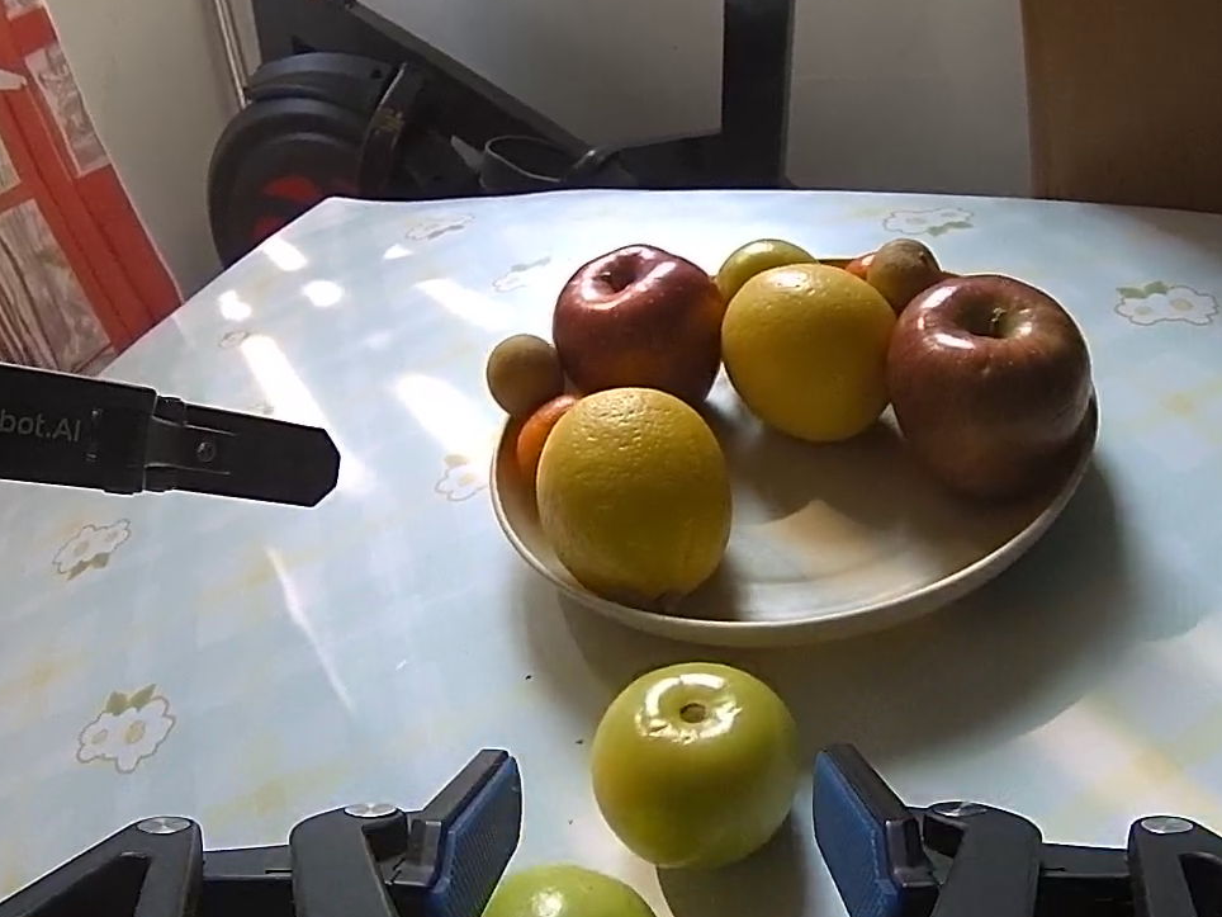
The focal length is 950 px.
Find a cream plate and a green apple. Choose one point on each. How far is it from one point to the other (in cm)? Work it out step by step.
Cream plate: at (847, 542), depth ≈ 28.4 cm
Green apple: at (699, 765), depth ≈ 19.4 cm
Gap across the image ≈ 6.7 cm
Depth gap = 28.4 - 19.4 = 9.0 cm
Total distance = sqrt(gap across the image^2 + depth gap^2) = sqrt(6.7^2 + 9.0^2) = 11.2 cm
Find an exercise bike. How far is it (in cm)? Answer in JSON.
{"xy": [354, 107], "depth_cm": 97.0}
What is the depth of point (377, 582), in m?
0.326
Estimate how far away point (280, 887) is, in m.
0.086
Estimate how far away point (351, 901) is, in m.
0.078
